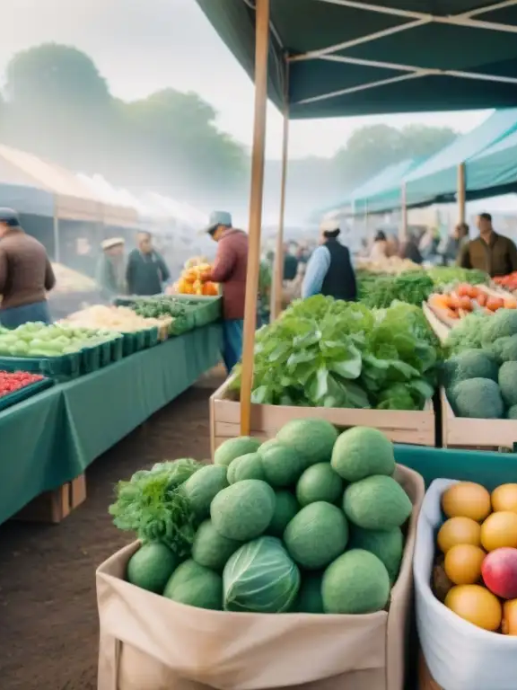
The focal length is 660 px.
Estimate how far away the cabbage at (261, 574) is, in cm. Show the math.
Endpoints: (222, 575), (300, 575)
Physical size ≈ 16.3 cm
Size in pixels = 300 - 222 = 78 px
Depth = focal length · physical size / size in pixels = 660 · 16.3 / 78 = 137.9 cm
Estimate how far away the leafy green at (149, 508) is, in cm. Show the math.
Endpoints: (183, 458), (183, 559)
Physical size ≈ 23.7 cm
Size in pixels = 559 - 458 = 101 px
Depth = focal length · physical size / size in pixels = 660 · 23.7 / 101 = 154.9 cm
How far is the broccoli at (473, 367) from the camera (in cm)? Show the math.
Endpoints: (443, 373), (498, 367)
Physical size ≈ 19.4 cm
Size in pixels = √((498 - 443)² + (373 - 367)²) = 55 px
Depth = focal length · physical size / size in pixels = 660 · 19.4 / 55 = 232.8 cm
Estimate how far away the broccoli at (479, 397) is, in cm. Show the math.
Endpoints: (449, 399), (502, 399)
Physical size ≈ 17.2 cm
Size in pixels = 502 - 449 = 53 px
Depth = focal length · physical size / size in pixels = 660 · 17.2 / 53 = 214.2 cm
